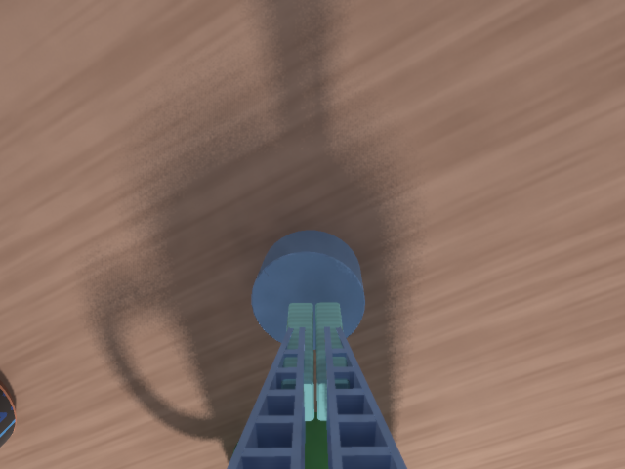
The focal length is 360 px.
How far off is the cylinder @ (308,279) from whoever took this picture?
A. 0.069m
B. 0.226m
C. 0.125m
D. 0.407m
C. 0.125m
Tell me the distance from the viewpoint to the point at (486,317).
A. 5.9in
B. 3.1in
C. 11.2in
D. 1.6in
A. 5.9in
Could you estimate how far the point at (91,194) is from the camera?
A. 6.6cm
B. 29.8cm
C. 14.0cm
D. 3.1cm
C. 14.0cm
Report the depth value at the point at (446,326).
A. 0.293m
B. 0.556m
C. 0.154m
C. 0.154m
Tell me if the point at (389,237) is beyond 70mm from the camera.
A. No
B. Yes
B. Yes
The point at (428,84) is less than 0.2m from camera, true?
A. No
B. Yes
B. Yes
